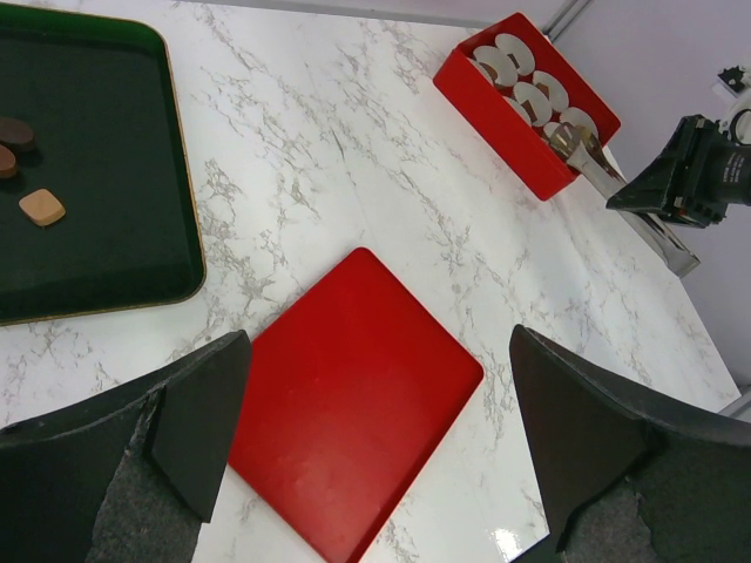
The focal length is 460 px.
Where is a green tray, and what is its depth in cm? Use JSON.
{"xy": [87, 79], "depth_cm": 45.4}
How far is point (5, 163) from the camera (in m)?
0.376
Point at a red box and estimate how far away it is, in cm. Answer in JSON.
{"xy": [518, 143], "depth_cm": 63.7}
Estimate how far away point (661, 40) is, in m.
0.745
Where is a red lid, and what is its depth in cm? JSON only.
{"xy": [360, 381], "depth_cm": 45.3}
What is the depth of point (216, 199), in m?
0.464
